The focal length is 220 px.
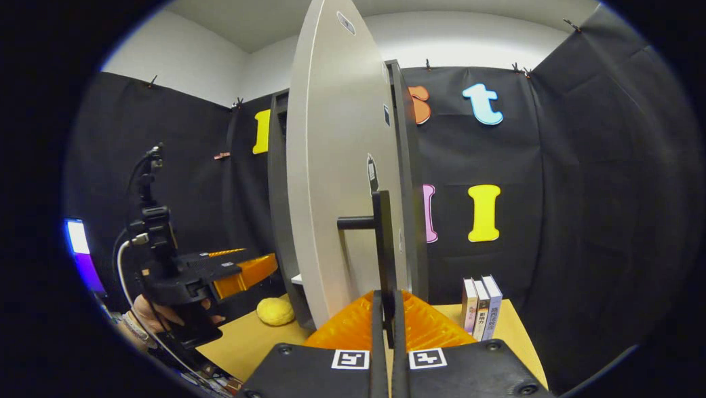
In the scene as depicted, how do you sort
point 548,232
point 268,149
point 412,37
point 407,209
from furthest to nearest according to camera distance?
point 412,37, point 548,232, point 268,149, point 407,209

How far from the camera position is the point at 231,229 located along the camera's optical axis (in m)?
1.149

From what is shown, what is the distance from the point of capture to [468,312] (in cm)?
51.2

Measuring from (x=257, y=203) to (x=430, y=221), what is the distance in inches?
35.76

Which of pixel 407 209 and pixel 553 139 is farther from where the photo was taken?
pixel 553 139

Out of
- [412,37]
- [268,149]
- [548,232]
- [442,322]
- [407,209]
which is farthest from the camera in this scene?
[412,37]

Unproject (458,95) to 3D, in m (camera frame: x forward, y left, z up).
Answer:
(0.878, -0.512, 0.593)

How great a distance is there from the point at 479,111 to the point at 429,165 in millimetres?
410

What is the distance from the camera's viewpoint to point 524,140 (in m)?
0.773

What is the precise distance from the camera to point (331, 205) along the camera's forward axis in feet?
0.480

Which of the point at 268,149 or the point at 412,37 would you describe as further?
the point at 412,37

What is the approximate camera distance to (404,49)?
1.023 meters

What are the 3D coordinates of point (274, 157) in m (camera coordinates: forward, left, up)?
(0.598, 0.234, 0.135)

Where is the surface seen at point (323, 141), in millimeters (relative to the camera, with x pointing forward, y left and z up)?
(141, 20, 43)

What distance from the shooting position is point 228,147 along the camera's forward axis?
3.945 feet

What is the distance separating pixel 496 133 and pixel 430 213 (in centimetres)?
55.4

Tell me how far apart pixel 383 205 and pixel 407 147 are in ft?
1.129

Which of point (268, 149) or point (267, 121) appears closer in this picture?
point (268, 149)

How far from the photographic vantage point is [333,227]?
5.70 inches

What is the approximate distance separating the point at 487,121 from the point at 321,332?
1107mm

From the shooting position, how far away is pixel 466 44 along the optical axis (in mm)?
883

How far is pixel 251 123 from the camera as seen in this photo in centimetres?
114.6

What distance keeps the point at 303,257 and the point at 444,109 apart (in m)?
1.057
